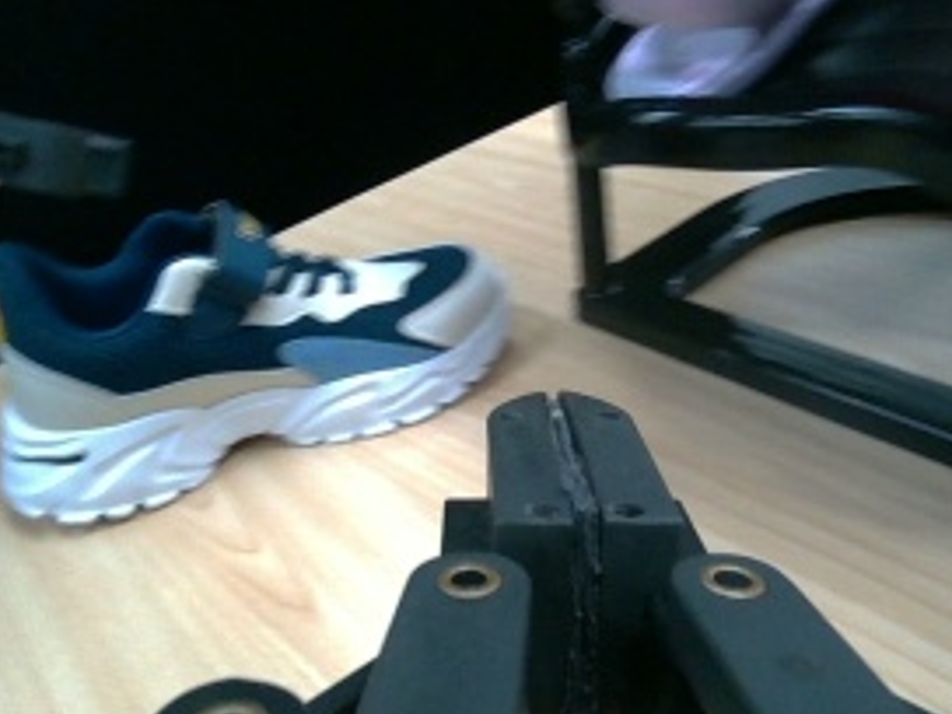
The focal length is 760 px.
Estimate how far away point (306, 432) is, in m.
0.321
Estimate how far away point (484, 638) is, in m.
0.061
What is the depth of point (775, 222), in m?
0.401
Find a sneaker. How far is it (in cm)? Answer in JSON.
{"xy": [215, 341], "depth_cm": 28.5}
